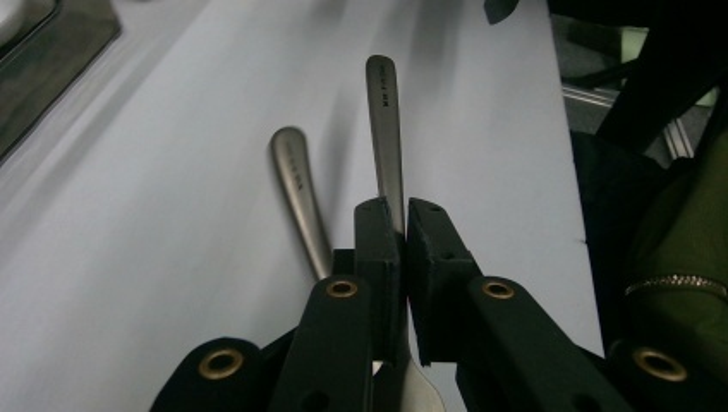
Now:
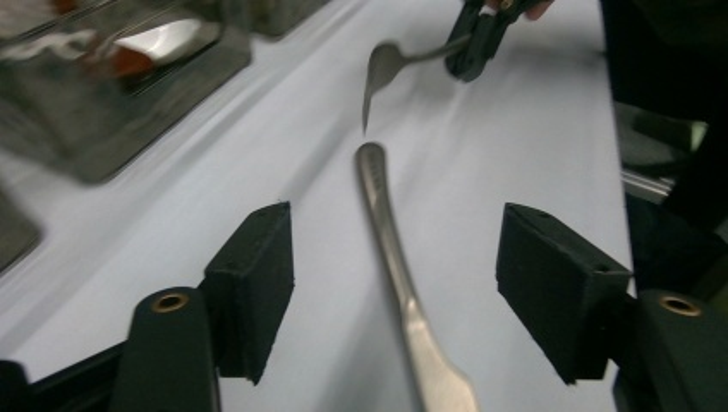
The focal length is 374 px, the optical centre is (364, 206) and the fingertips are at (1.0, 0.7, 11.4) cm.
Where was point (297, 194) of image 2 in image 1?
[203, 210]
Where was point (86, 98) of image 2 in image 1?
out of view
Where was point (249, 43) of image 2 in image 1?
[112, 5]
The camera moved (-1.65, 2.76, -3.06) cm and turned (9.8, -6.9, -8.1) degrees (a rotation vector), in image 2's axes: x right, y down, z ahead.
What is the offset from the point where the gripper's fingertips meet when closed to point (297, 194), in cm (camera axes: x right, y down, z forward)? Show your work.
Match in image 1: (203, 210)
Lens distortion: small
Without the rotation = (203, 210) rotated by (-9.8, 6.9, 8.1) degrees = (249, 254)
Parallax in y = 254 - 194 = 60 px
Pixels from centre = 254 - 206 = 48 px
Depth = (focal length · move down - pixels from centre · move ahead) / parallax = (374 · 2.76 - 48 · (-3.06)) / 60 = (1032.24 - (-146.88)) / 60 = 1179.12 / 60 = 19.7 cm
Right of the camera = (x - centre x) · depth / focal length = (297 - 364) · 19.7 / 374 = -3.5 cm
Down from the camera = (y - centre y) · depth / focal length = (194 - 206) · 19.7 / 374 = -0.6 cm
Offset = (right, down, depth) - fingertips = (-3.5, -0.6, 19.7) - (1.0, 0.7, 11.4) = (-4.5, -1.3, 8.3) cm
Between the fingers? no
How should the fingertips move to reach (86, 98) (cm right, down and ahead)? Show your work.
Match in image 1: out of view, so can't triangulate
Estimated depth ≈ 16.4 cm
Right of the camera = (x - centre x) · depth / focal length = (86 - 364) · 16.4 / 374 = -12.2 cm
Down from the camera = (y - centre y) · depth / focal length = (98 - 206) · 16.4 / 374 = -4.7 cm
Offset = (right, down, depth) - fingertips = (-12.2, -4.7, 16.4) - (1.0, 0.7, 11.4) = (-13.2, -5.4, 5.0) cm
Between the fingers? no
